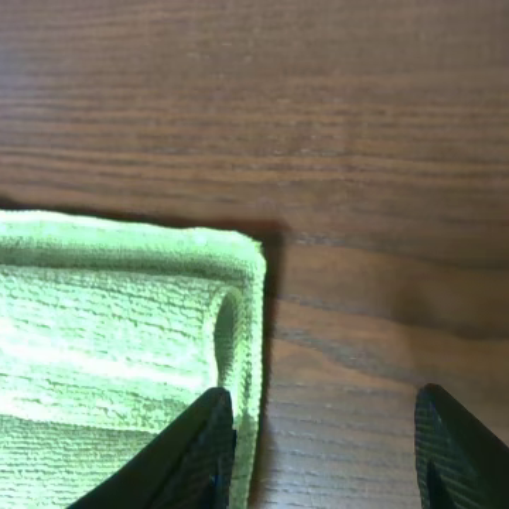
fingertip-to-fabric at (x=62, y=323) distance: 118 mm
